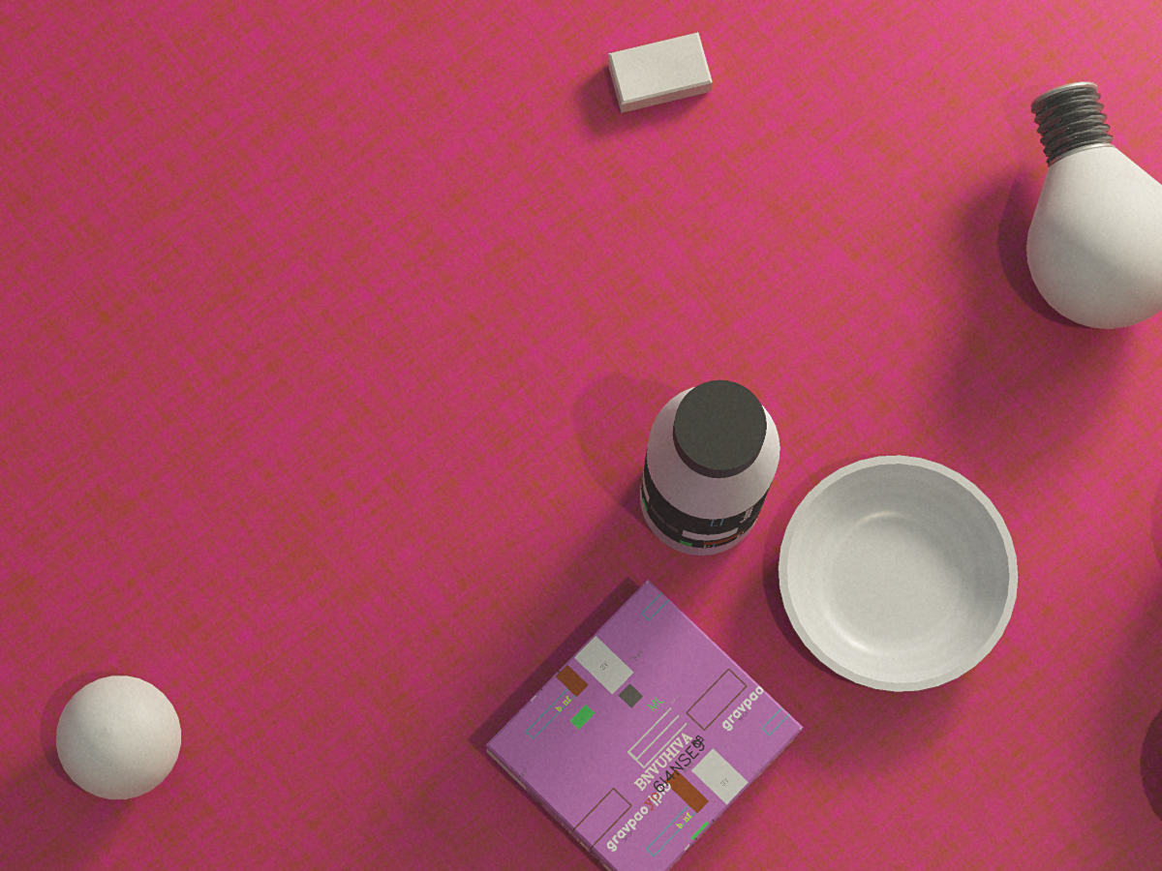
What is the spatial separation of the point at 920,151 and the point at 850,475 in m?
0.132

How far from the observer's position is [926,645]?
3.361ft

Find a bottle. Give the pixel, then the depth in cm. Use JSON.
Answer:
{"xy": [708, 467], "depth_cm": 92.5}

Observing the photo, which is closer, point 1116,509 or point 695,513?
point 695,513

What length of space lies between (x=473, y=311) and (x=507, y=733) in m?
0.161

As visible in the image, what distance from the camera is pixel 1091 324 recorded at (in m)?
1.028

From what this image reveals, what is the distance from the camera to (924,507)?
1034 millimetres

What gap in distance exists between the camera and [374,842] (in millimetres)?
1010

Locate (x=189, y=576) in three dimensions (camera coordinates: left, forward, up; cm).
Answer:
(14.1, 103.0, -5.1)

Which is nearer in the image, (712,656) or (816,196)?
(712,656)

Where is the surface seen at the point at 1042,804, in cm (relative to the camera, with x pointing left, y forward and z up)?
(-16.4, 101.7, -13.1)

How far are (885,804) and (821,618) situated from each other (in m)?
0.069

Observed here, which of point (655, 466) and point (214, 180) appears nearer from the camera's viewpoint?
point (655, 466)

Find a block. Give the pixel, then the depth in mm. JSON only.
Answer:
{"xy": [659, 73], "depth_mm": 1063}

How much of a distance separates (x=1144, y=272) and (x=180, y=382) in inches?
13.70

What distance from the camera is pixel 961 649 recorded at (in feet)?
3.337

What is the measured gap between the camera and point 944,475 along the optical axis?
3.360 ft

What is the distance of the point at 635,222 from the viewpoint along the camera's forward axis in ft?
3.485

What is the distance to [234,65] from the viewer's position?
1.073m
